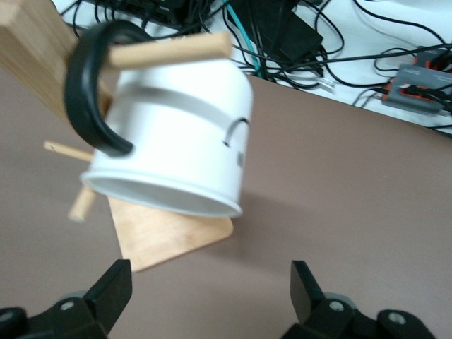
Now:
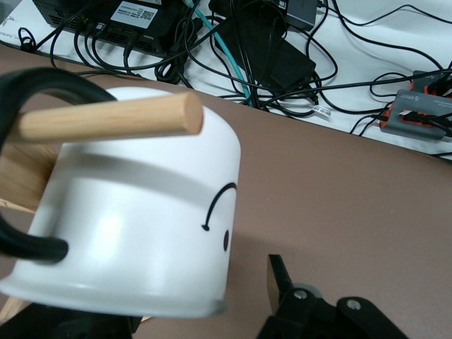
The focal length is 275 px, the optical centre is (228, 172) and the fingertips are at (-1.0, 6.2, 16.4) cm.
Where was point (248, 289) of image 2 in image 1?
[254, 241]
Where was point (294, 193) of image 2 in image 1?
[298, 158]
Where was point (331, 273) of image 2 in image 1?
[327, 229]
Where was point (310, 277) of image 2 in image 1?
[308, 231]
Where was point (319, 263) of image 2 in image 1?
[317, 220]
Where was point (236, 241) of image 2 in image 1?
[245, 199]
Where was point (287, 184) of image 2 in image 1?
[292, 150]
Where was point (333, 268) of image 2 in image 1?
[329, 225]
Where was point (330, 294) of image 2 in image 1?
[325, 246]
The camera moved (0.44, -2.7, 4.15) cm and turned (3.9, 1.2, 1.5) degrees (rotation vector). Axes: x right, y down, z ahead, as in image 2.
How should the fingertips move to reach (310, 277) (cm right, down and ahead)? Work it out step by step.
Match in image 1: (308, 231)
Lens distortion: small
With the camera's turn undone = (308, 231) rotated by (-3.9, -1.2, -1.5) degrees = (305, 248)
Shift in y = 248 − 277 = -29 px
Pixels from centre = 248 − 172 = 76 px
Depth = (focal length × move down − pixels from centre × move ahead) ÷ shift = (275 × (-2.7) − 76 × 4.15) ÷ (-29) = (-742.5 − 315.4) ÷ (-29) = -1057.9 ÷ (-29) = 36.5 cm
Right of the camera ≈ 11.0 cm
Down from the camera ≈ 14.1 cm
Offset = (right, down, depth) − fingertips = (11.0, 14.1, 36.5) − (-1.0, 6.2, 16.4) = (12.0, 7.9, 20.1) cm
Between the fingers? no
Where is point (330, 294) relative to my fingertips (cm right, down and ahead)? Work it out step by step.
Match in image 1: (325, 246)
Lens distortion: small
With the camera's turn undone = (325, 246) rotated by (-3.9, -1.2, -1.5) degrees = (323, 263)
Shift in y = 263 − 294 = -31 px
Pixels from centre = 263 − 172 = 91 px
Depth = (focal length × move down − pixels from centre × move ahead) ÷ shift = (275 × (-2.7) − 91 × 4.15) ÷ (-31) = (-742.5 − 377.65) ÷ (-31) = -1120.15 ÷ (-31) = 36.1 cm
Right of the camera ≈ 13.6 cm
Down from the camera ≈ 16.2 cm
Offset = (right, down, depth) − fingertips = (13.6, 16.2, 36.1) − (-1.0, 6.2, 16.4) = (14.6, 10.0, 19.7) cm
Between the fingers? no
